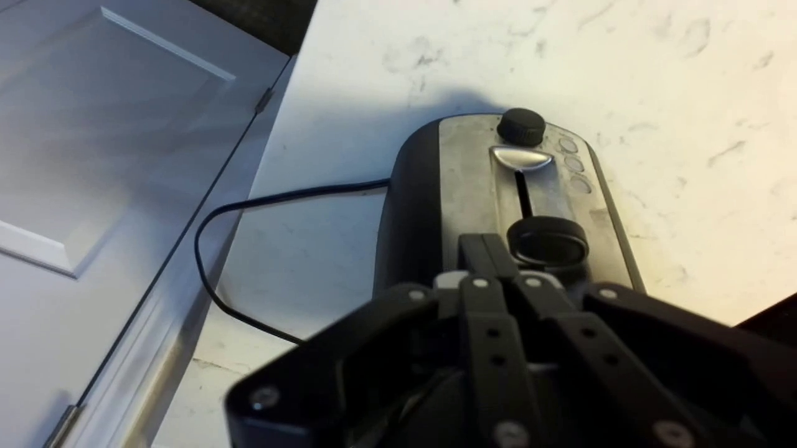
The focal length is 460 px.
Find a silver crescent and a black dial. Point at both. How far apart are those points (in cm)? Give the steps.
Silver crescent: at (523, 158), depth ~ 27.8 cm
Black dial: at (522, 127), depth ~ 27.9 cm
Gap in the image plane ~ 1.9 cm
Depth gap = 27.9 - 27.8 = 0.1 cm
Distance = sqrt(gap in the image plane**2 + depth gap**2) = sqrt(1.9**2 + 0.1**2) = 1.9 cm
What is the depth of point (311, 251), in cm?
44.2
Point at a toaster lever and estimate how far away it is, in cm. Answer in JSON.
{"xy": [548, 240], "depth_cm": 22.1}
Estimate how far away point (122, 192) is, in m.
0.74
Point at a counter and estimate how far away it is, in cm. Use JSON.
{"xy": [715, 155], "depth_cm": 34.3}
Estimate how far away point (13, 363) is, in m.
0.52
